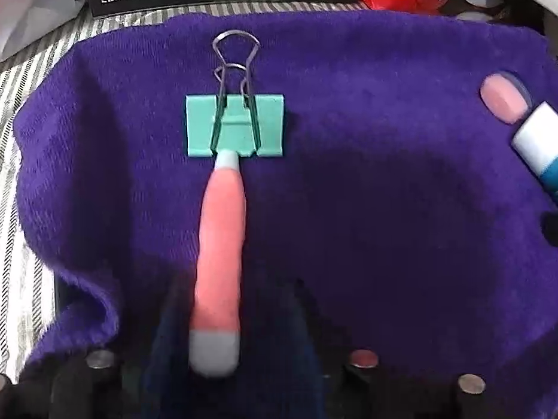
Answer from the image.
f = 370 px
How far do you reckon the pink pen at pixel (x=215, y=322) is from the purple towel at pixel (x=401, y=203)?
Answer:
~3.8 inches
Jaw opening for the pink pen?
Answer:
~0.6 inches
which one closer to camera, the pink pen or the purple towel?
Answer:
the pink pen
